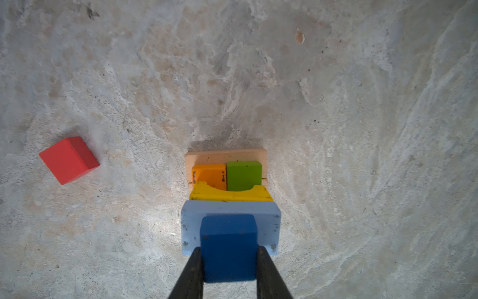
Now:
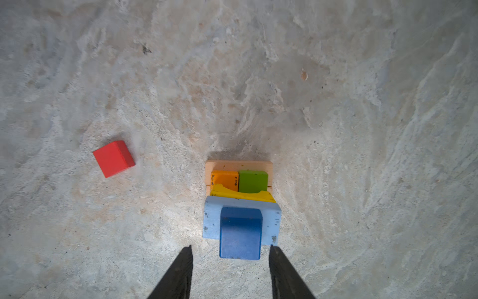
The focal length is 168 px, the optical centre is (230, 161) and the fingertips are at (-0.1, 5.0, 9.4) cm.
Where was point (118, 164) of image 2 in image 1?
[76, 167]
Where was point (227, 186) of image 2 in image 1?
[213, 185]
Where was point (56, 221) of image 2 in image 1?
[13, 240]
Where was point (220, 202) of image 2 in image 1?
[203, 209]
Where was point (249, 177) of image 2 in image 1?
[239, 170]
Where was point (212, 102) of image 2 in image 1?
[187, 79]
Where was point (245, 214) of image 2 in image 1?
[234, 225]
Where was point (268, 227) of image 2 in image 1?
[265, 235]
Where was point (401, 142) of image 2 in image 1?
[414, 113]
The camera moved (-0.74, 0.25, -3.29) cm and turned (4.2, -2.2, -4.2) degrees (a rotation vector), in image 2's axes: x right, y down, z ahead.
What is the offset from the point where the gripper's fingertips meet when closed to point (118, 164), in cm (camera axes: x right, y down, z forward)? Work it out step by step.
Same point in image 1: (76, 167)
Lens distortion: small
Corrected for the turn = (76, 167) rotated by (-4.2, 2.2, 4.2) degrees = (87, 168)
Disparity in x = 87 − 118 = -31 px
Pixels from centre = 87 − 230 = -143 px
Depth = (focal length × move right − pixels from centre × move ahead) / disparity = (168 × (-0.74) − (-143) × (-3.29)) / (-31) = (-124.32 − 470.47) / (-31) = -594.79 / (-31) = 19.2 cm
Right of the camera = (x − centre x) × depth / focal length = (118 − 230) × 19.2 / 168 = -12.8 cm
Down from the camera = (y − centre y) × depth / focal length = (164 − 161) × 19.2 / 168 = 0.3 cm
From the fingertips = (right, down, depth) − fingertips = (-12.8, 0.3, 19.2) − (-0.1, 5.0, 9.4) = (-12.7, -4.7, 9.8) cm
Between the fingers? no
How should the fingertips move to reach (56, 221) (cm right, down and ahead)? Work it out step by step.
Same point in image 1: (13, 240)
Lens distortion: small
Corrected for the turn = (13, 240) rotated by (-4.2, 2.2, 4.2) degrees = (17, 235)
Disparity in x = 17 − 56 = -39 px
Pixels from centre = 17 − 230 = -213 px
Depth = (focal length × move right − pixels from centre × move ahead) / disparity = (168 × (-0.74) − (-213) × (-3.29)) / (-39) = (-124.32 − 700.77) / (-39) = -825.09 / (-39) = 21.2 cm
Right of the camera ≈ -22.0 cm
Down from the camera ≈ 7.0 cm
From the fingertips = (right, down, depth) − fingertips = (-22.0, 7.0, 21.2) − (-0.1, 5.0, 9.4) = (-21.9, 2.0, 11.8) cm
Between the fingers? no
